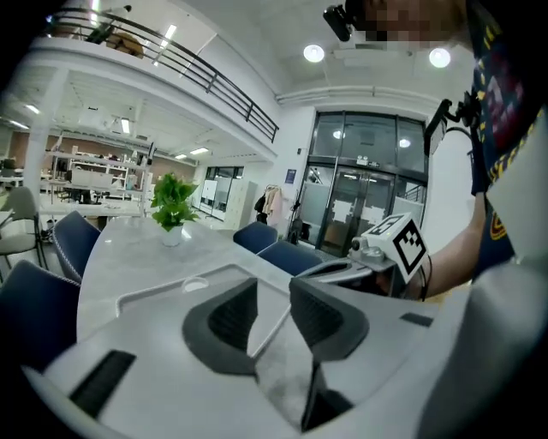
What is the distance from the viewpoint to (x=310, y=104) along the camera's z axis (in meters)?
3.495

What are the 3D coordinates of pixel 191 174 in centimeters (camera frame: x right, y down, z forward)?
(-469.3, -235.2, 644.6)

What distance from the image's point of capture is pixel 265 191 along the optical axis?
3721 millimetres

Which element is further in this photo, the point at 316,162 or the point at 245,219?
the point at 245,219

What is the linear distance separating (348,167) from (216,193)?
5523 millimetres

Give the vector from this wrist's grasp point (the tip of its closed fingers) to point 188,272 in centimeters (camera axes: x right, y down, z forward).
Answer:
(-29.4, 13.6, 25.8)

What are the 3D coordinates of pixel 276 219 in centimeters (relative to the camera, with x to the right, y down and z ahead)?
(6.5, 9.5, 376.2)

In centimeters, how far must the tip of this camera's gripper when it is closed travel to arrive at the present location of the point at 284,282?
41.3

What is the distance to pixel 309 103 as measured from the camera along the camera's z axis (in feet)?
11.516

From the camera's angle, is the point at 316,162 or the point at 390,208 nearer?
the point at 390,208

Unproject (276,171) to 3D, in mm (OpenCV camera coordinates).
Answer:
(101, -1474, 4117)

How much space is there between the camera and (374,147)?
2871 mm

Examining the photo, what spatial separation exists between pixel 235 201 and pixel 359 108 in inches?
200.88

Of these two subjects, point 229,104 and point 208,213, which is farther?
point 208,213

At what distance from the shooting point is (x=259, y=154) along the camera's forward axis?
12.315 ft

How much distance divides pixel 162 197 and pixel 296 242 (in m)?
3.483

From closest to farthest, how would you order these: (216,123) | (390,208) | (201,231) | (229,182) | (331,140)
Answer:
(201,231), (216,123), (390,208), (331,140), (229,182)

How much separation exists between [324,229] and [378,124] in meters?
3.640

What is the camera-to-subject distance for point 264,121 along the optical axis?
358.0 centimetres

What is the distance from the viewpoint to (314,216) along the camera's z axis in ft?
12.245

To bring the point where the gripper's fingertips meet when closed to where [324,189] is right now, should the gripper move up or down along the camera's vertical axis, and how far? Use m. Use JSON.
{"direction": "up", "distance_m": 0.841}

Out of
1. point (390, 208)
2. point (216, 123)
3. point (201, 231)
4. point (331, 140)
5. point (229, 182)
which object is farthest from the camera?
point (229, 182)

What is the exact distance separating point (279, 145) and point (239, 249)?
428.9 centimetres

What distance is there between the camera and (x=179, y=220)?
0.512m

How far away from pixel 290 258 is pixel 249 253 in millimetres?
218

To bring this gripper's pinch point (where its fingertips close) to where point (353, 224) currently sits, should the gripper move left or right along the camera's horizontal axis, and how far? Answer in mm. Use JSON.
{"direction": "right", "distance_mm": 2137}

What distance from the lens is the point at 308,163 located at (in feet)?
12.658
